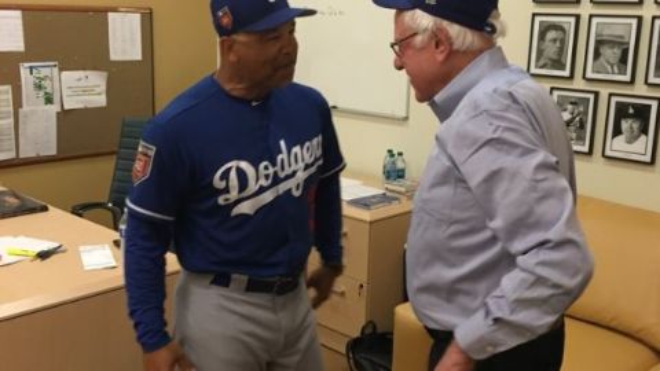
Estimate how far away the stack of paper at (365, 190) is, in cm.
361.1
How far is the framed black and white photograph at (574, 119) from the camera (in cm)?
307.2
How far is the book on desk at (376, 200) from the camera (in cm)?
341.4
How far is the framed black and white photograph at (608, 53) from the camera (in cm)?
292.4
